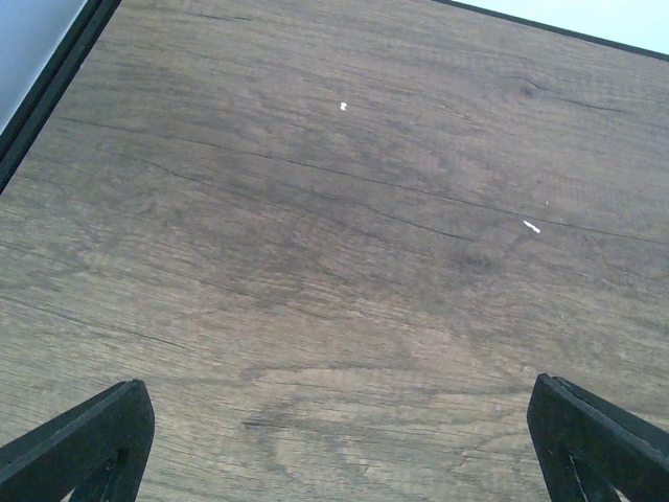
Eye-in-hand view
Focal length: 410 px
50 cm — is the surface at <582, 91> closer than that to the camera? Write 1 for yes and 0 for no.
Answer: 1
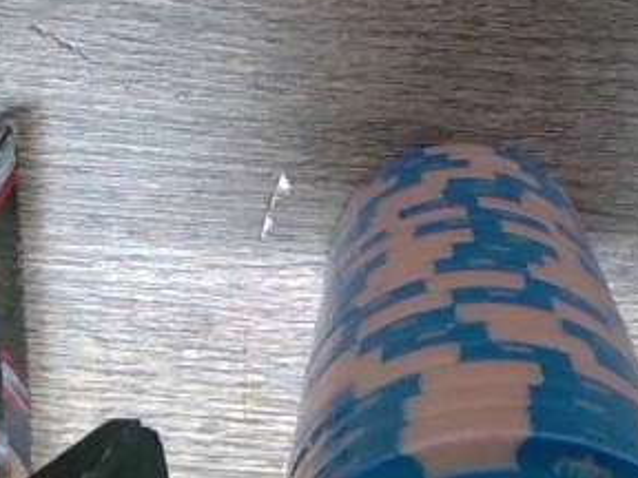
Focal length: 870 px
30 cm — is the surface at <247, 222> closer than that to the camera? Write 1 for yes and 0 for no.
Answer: 1
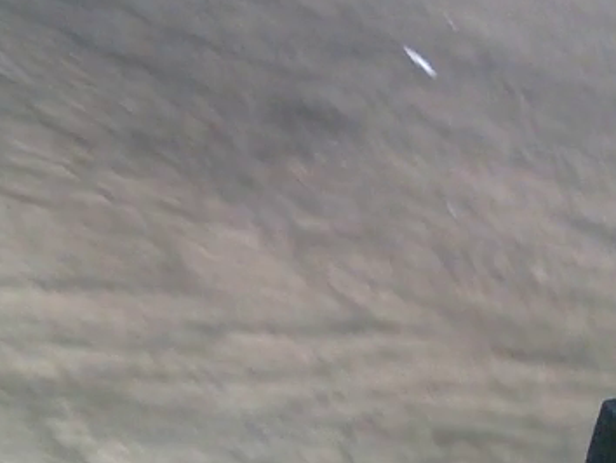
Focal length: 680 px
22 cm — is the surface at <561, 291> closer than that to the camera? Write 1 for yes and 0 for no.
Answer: 0
